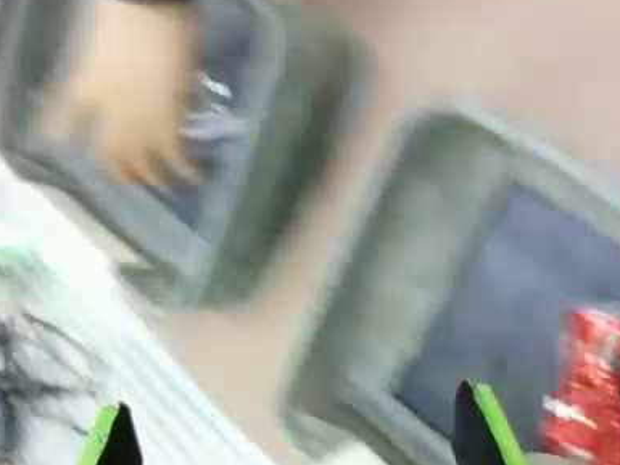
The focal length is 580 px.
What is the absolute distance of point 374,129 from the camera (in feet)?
1.312

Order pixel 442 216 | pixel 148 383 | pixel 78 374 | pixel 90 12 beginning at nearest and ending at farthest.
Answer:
1. pixel 442 216
2. pixel 90 12
3. pixel 148 383
4. pixel 78 374

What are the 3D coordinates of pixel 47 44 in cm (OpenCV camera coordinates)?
(-23.8, -17.7, 48.6)

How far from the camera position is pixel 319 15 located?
1.373 ft

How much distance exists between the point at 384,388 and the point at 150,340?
0.404 metres

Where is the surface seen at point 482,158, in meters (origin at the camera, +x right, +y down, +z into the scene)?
(0.101, -0.044, 0.335)

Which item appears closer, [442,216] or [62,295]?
[442,216]

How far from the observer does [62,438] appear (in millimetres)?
805

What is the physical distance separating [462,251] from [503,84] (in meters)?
0.110

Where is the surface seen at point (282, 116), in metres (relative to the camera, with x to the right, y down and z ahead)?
(-0.016, -0.068, 0.342)

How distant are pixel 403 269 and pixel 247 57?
0.212 meters

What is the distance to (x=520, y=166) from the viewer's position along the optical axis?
33.0 cm

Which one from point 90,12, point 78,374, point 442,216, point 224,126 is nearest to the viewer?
point 442,216

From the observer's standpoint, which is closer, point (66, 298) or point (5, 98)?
point (5, 98)

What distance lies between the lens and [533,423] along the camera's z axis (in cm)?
33.8

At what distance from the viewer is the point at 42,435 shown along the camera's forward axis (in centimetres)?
83.0

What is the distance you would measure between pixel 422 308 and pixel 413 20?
0.194 metres

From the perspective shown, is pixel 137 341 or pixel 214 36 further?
pixel 137 341

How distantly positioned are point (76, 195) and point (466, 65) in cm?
35.2

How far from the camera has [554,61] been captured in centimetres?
33.7

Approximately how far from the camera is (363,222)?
0.299 m

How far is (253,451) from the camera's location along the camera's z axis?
627 mm

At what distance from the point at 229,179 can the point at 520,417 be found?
23.2 centimetres
